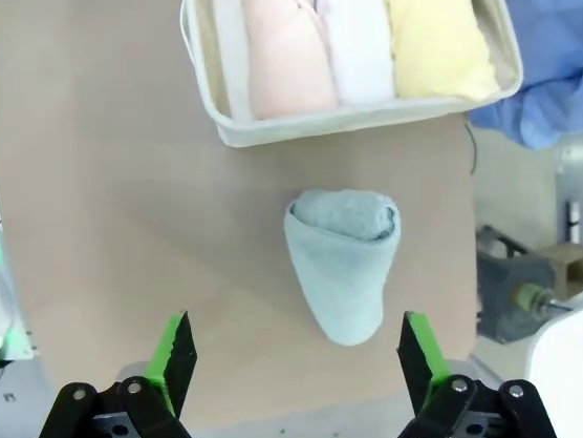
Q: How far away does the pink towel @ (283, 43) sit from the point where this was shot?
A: 31.5 cm
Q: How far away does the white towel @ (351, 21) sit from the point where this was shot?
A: 32.2 cm
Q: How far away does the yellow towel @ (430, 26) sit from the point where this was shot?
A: 27.7 cm
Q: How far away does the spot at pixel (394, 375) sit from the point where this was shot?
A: 47.2 cm
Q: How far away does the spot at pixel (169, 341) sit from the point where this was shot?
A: 11.6 cm
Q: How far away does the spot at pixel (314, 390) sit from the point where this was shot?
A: 46.2 cm
